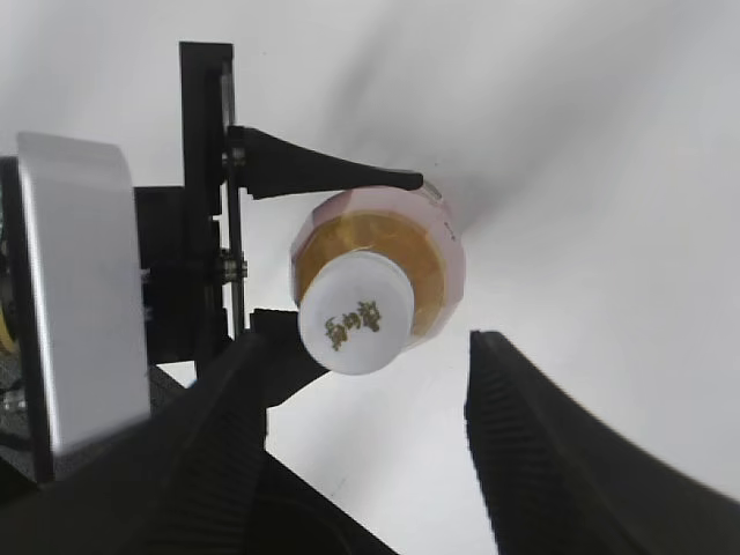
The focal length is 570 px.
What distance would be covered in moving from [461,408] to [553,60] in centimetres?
21.6

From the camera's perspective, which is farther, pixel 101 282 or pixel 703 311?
pixel 703 311

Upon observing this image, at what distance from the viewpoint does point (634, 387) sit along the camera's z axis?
1.100 ft

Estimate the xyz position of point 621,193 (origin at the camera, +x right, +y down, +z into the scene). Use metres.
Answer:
(0.143, -0.036, 0.328)

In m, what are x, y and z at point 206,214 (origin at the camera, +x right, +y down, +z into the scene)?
(-0.062, -0.016, 0.212)

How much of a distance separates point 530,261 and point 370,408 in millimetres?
139

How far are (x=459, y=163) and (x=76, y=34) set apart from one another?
11.04 inches

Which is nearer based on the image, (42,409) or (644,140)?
(42,409)

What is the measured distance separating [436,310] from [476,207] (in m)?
0.16

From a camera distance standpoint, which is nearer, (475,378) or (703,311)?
(475,378)

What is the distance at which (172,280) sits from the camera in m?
0.20

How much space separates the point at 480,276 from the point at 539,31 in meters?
0.15

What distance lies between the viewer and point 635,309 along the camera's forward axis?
13.05 inches

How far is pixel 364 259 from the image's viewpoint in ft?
0.54

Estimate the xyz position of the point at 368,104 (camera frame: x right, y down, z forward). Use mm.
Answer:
(-3, -95, 355)

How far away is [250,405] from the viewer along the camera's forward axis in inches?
4.13

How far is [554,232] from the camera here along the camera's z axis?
1.107ft

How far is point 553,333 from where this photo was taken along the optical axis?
0.34 meters

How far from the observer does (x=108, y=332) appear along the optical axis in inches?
5.51

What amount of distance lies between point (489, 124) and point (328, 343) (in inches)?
8.80

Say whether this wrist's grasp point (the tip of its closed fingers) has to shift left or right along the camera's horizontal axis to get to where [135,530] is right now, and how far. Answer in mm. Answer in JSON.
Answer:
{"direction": "left", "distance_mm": 23}

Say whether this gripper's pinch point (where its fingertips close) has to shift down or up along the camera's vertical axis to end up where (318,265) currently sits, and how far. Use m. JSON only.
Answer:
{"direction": "up", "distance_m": 0.022}

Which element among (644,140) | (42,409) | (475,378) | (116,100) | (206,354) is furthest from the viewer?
(116,100)

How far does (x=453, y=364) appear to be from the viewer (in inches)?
14.05

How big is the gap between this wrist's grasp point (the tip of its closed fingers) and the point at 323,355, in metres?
0.04

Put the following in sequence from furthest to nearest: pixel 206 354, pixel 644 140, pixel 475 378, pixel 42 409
1. pixel 644 140
2. pixel 206 354
3. pixel 42 409
4. pixel 475 378

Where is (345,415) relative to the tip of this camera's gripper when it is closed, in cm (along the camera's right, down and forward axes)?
(-1.7, 8.0, 25.4)
